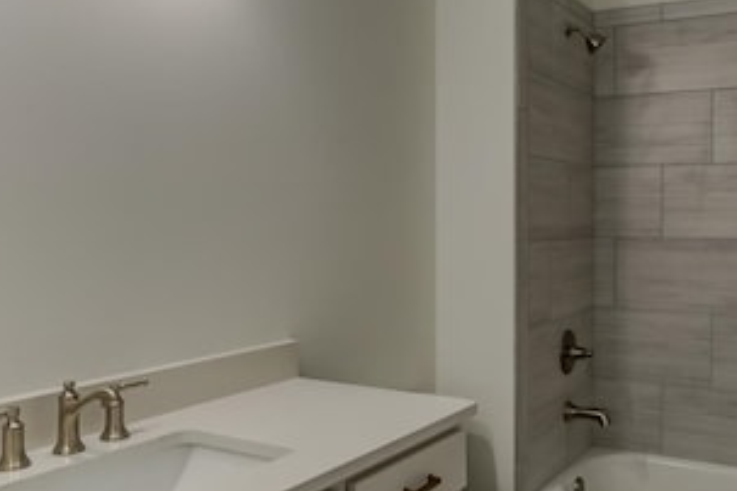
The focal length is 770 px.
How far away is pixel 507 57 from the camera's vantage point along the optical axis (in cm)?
244

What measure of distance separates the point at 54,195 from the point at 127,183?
156mm

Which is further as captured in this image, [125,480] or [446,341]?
[446,341]

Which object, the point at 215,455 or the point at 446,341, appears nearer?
the point at 215,455

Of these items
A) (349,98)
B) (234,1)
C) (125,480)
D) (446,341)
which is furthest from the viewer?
(446,341)

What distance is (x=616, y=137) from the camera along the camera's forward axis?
298cm

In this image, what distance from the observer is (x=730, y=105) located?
2723 mm

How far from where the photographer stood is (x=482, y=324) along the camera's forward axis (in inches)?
100

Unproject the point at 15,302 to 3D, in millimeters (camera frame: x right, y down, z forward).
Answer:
(-610, 94, 1506)

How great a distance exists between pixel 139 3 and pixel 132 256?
1.73 feet

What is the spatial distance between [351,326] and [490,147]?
29.0 inches

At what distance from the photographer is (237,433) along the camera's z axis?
1.59 m

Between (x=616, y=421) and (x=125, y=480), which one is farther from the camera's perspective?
(x=616, y=421)

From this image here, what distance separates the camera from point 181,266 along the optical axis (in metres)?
1.79

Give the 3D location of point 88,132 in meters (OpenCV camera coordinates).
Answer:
(-0.53, -0.23, 1.60)

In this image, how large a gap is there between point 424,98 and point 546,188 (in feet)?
1.75

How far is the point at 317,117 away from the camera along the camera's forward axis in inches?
83.6

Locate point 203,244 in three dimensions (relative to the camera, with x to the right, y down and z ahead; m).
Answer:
(-0.36, -0.01, 1.83)

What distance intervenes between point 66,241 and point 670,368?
88.4 inches

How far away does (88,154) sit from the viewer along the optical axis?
1.61 meters

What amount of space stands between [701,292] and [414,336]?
3.80 ft

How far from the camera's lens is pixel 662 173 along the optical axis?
114 inches

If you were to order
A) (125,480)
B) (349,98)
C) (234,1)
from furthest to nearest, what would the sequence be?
(349,98)
(234,1)
(125,480)
